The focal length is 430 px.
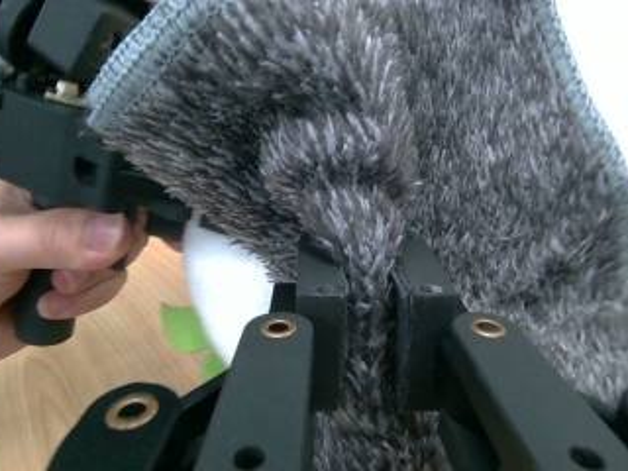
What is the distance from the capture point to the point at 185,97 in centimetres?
8.0

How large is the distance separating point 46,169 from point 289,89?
9.5cm

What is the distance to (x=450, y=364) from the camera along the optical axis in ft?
0.231

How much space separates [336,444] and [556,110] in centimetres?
11.0

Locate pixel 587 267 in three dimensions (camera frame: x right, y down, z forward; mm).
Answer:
(88, 10, 134)

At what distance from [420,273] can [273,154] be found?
0.121 ft

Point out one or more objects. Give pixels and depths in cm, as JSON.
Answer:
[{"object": "grey shaggy cloth", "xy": [379, 148], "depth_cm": 8.0}]

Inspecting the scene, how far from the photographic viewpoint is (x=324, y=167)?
3.25 inches

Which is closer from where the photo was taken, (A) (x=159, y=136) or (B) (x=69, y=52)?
(A) (x=159, y=136)

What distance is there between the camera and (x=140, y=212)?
157 millimetres

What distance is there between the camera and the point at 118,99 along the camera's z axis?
78mm

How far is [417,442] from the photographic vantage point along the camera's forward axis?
0.087 metres

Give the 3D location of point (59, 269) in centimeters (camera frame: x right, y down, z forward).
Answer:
(-10.2, 1.4, 17.2)

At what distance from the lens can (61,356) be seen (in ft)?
1.011

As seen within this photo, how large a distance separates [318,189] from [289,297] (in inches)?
0.90

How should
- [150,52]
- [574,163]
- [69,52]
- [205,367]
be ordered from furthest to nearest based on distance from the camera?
1. [205,367]
2. [69,52]
3. [574,163]
4. [150,52]

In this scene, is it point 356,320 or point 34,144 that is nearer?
point 356,320

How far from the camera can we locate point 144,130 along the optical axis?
81mm
